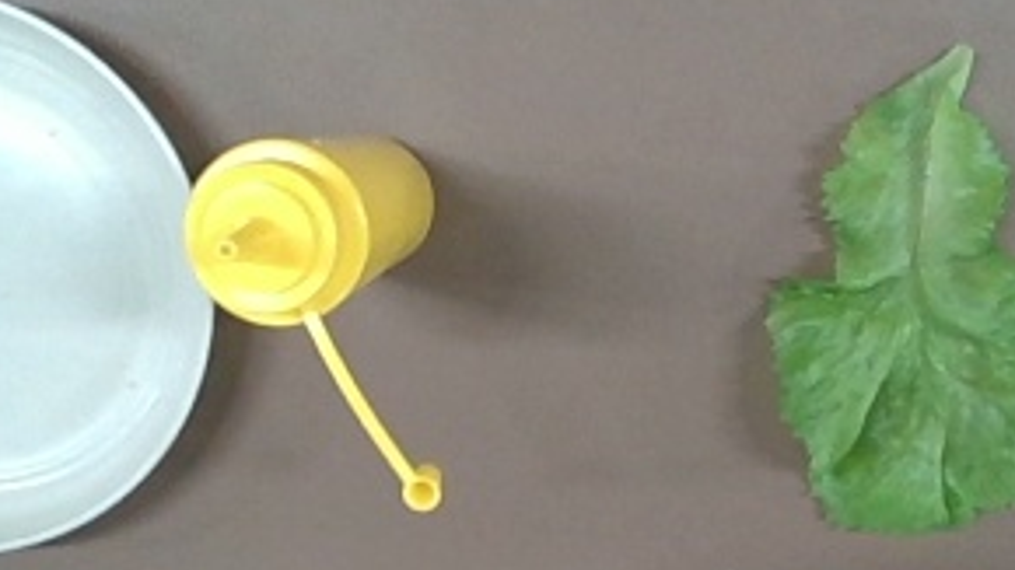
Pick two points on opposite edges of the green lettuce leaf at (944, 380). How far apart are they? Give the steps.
Real size ~ 13.8 cm
Edges: (841, 166), (1004, 506)
Apparent size = sqrt((1004 - 841)**2 + (506 - 166)**2) = 377 px
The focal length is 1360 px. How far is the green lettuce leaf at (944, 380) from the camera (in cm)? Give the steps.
Distance from the camera = focal length * real size / apparent size = 1360 * 13.8 / 377 = 49.8 cm
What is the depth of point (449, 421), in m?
0.496
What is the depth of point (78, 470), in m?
0.486
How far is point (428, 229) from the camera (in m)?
0.482
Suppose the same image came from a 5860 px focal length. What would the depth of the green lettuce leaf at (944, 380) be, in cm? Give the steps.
Distance from the camera = focal length * real size / apparent size = 5860 * 13.8 / 377 = 214.5 cm
